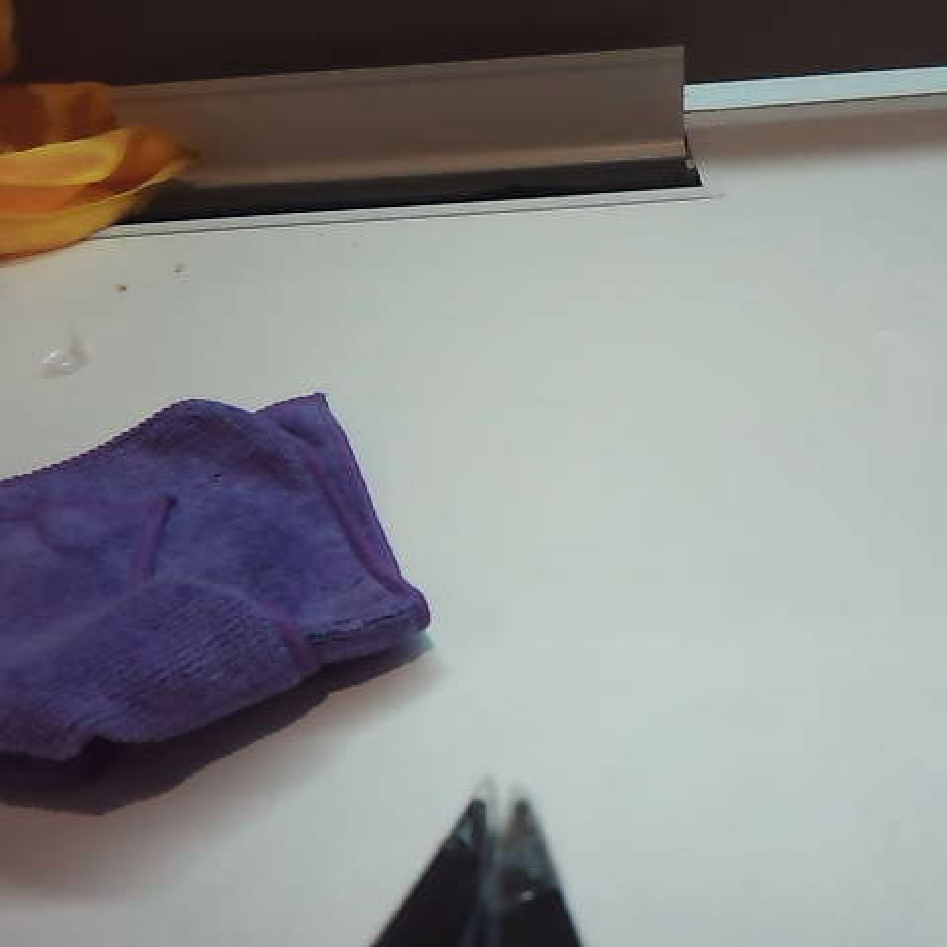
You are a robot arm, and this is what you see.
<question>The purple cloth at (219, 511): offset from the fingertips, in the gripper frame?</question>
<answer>Left by 11.6 centimetres; down by 7.9 centimetres; forward by 19.4 centimetres</answer>
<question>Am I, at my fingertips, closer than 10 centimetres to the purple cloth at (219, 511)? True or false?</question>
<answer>False</answer>
